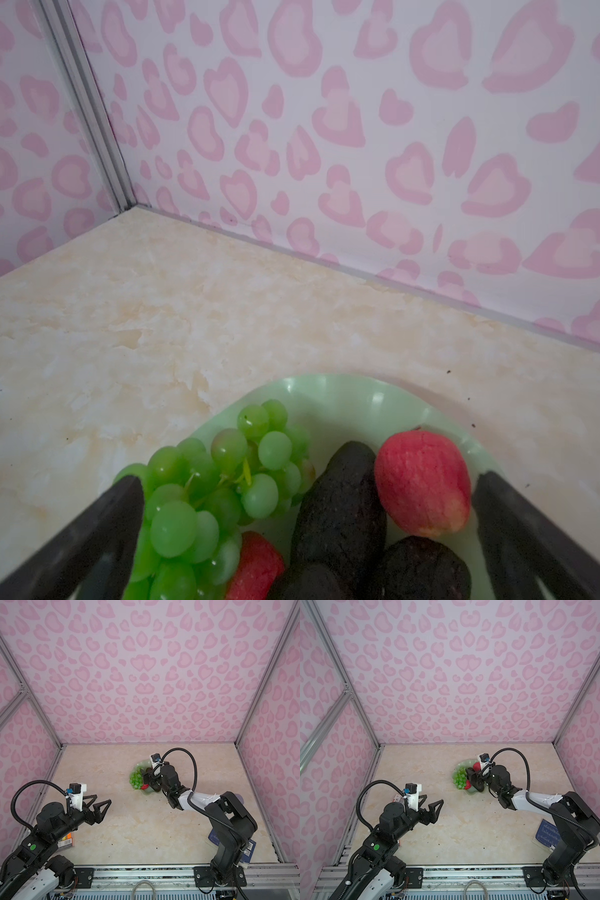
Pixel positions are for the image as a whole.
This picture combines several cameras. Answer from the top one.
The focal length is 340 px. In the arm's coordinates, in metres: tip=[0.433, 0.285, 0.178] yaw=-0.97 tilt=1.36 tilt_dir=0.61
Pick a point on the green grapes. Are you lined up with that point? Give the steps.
Green grapes: pixel (212, 493)
Going straight down, the gripper lands at: (312, 590)
Error right in the image ≈ -0.048 m
Error up in the image ≈ 0.031 m
Image right, in the arm's axes = (cos(yaw), sin(yaw)) = (cos(-0.97), sin(-0.97)) = (0.565, -0.825)
Image up, in the arm's axes = (-sin(yaw), cos(yaw)) = (0.825, 0.565)
Move = error right × image right + error up × image up = -0.048 × (0.565, -0.825) + 0.031 × (0.825, 0.565) = (-0.002, 0.057) m
Goal = tip + move = (0.433, 0.285) + (-0.002, 0.057) = (0.431, 0.342) m
Length of the move = √((-0.002)² + 0.057²) = 0.057 m
Lined up (within 0.02 m)? 0.057 ≥ 0.02, so no
